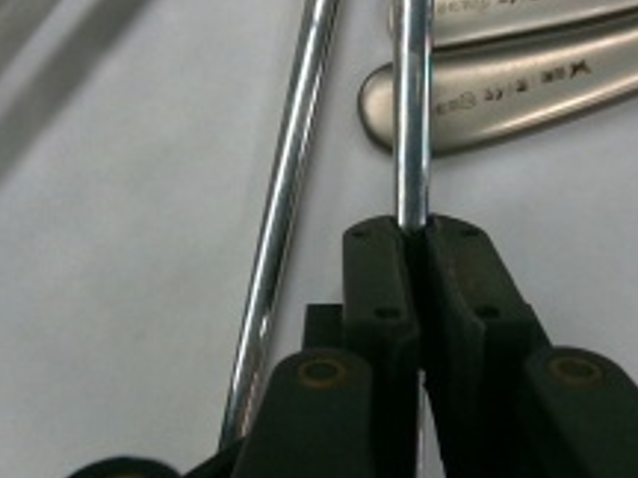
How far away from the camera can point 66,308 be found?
0.124 metres

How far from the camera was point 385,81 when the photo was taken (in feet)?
0.380

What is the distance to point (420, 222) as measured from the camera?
0.108 meters

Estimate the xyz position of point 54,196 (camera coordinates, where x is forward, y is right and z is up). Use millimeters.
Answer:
(122, -49, 8)

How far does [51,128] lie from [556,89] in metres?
0.092

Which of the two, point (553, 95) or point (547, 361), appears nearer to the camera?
point (547, 361)

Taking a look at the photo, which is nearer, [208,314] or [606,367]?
[606,367]

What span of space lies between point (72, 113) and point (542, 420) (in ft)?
0.322

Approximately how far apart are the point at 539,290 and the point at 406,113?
0.136 feet

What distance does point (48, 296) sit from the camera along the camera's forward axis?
12.4 centimetres

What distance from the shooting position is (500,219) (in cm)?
11.8

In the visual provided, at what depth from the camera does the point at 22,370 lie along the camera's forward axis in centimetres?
12.5

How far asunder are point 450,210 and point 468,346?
0.152 ft

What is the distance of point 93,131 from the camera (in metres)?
0.121

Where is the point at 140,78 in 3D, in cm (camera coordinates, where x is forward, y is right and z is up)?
(12.0, -3.3, 3.0)

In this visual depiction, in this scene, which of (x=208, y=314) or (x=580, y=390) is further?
(x=208, y=314)

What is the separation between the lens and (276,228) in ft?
0.393

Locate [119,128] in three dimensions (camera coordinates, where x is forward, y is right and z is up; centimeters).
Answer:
(12.1, -3.7, 2.1)

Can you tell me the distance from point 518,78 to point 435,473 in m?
0.072

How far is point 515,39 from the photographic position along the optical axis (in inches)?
4.46
